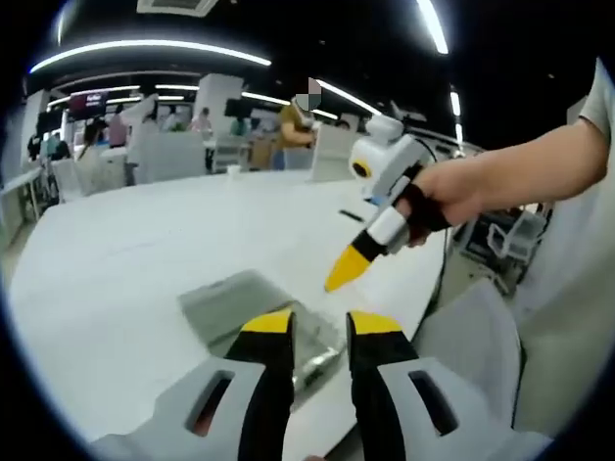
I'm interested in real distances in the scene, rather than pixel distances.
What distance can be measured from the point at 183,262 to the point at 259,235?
0.231 metres

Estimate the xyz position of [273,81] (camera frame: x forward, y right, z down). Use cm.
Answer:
(425.5, -91.4, -375.3)

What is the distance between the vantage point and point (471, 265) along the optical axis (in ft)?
6.677

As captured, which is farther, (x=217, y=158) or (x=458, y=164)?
(x=217, y=158)

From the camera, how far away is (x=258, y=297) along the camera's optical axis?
13.59 inches

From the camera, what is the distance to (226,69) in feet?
11.828

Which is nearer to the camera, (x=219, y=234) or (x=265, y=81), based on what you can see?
(x=219, y=234)

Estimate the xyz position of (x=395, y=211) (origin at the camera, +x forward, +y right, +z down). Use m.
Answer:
(0.174, 0.078, -0.016)

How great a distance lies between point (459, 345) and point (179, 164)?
148.8 cm

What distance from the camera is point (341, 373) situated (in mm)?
251

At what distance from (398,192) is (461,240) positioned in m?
2.958

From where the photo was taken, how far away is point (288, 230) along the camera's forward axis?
63.4 cm

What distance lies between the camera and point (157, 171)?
0.990 m

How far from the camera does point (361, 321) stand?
9.3 cm

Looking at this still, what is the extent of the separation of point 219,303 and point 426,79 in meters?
4.690

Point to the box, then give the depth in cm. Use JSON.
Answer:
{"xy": [253, 309], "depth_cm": 31.4}

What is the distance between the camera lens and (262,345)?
0.075 m
